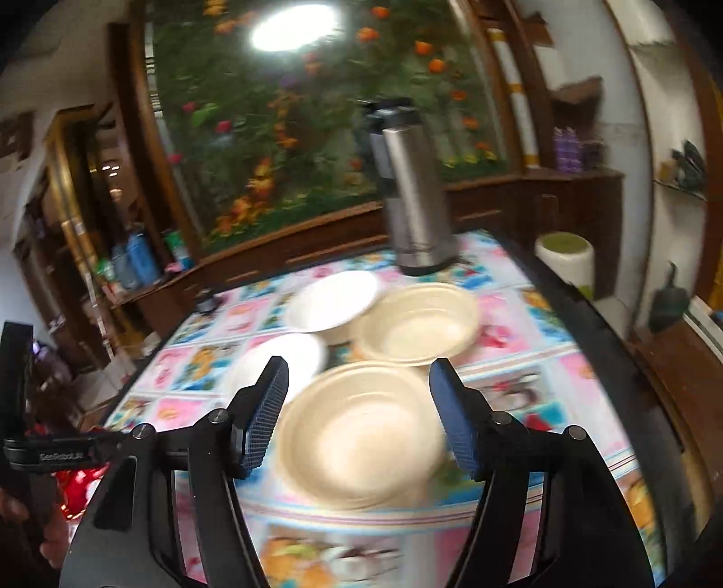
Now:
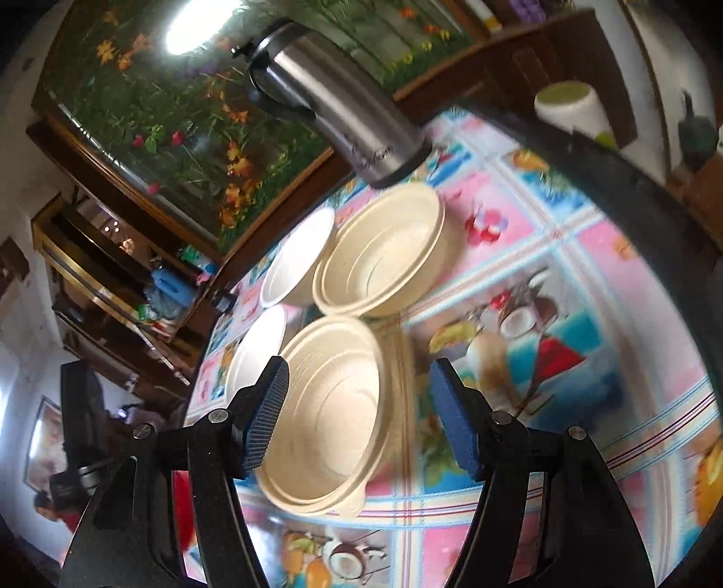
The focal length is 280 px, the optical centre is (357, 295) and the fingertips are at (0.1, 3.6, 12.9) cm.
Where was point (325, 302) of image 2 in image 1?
[371, 349]
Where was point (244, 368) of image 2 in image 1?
[243, 371]
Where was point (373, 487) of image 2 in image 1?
[386, 501]
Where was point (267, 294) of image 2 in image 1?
[296, 321]
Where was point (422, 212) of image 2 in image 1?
[454, 309]
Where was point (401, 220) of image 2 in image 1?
[437, 308]
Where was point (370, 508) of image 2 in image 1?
[380, 518]
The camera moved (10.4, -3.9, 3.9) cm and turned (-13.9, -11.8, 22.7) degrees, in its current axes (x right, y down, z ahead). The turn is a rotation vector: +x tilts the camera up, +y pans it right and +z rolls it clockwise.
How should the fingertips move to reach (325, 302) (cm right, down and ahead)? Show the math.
In image 1: (371, 349)
Lens distortion: small
With the camera's turn undone = (371, 349) rotated by (13.9, 11.8, -22.7) degrees = (435, 261)
Shift in x = 435 − 325 = 110 px
Pixels from centre = 435 − 357 = 78 px
Depth = (focal length × move right − pixels from centre × move ahead) ÷ shift = (280 × 10.4 − 78 × 3.9) ÷ 110 = (2912 − 304.2) ÷ 110 = 2607.8 ÷ 110 = 23.7 cm
Right of the camera = (x − centre x) × depth ÷ focal length = (325 − 357) × 23.7 ÷ 280 = -2.7 cm
Down from the camera = (y − centre y) × depth ÷ focal length = (302 − 295) × 23.7 ÷ 280 = 0.6 cm
Offset = (right, down, depth) − fingertips = (-2.7, 0.6, 23.7) − (0.1, 3.6, 12.9) = (-2.8, -3.0, 10.8) cm
Between the fingers? no
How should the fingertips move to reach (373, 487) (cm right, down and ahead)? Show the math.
In image 1: (386, 501)
Lens distortion: too large to triangulate
Depth ≈ 15.3 cm
Right of the camera ≈ 1.1 cm
Down from the camera ≈ 12.7 cm
Offset = (right, down, depth) − fingertips = (1.1, 12.7, 15.3) − (0.1, 3.6, 12.9) = (1.0, 9.1, 2.4) cm
Between the fingers? no
